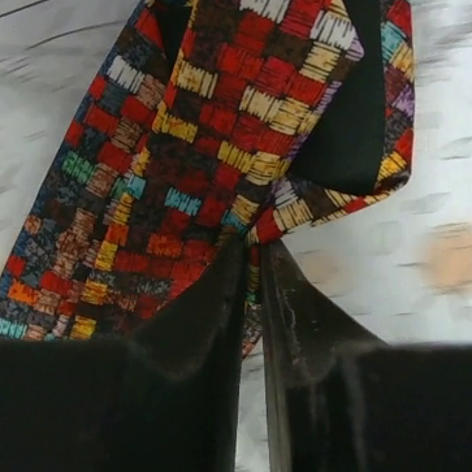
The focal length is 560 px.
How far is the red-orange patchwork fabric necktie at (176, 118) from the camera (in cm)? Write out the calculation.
Real size ~ 5.4 cm
Endpoints: (127, 25), (238, 234)
Size in the image = sqrt((238 - 127)**2 + (234 - 25)**2) = 237 px
Distance from the camera = focal length * real size / size in the image = 560 * 5.4 / 237 = 12.8 cm
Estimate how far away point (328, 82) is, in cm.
11.9
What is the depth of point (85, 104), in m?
0.133
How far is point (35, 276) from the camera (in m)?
0.147
